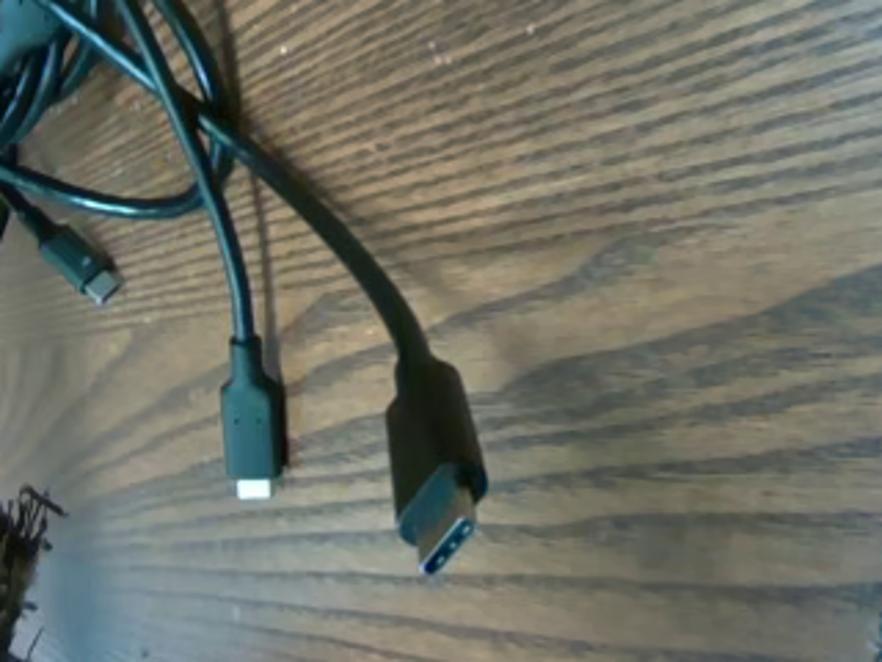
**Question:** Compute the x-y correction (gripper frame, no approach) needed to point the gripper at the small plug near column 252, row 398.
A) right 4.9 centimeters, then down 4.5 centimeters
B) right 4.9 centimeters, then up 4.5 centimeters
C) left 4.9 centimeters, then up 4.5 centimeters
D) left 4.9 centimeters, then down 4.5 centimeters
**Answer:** D)

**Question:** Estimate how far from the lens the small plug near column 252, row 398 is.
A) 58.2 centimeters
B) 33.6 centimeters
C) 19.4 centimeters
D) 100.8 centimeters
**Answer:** C)

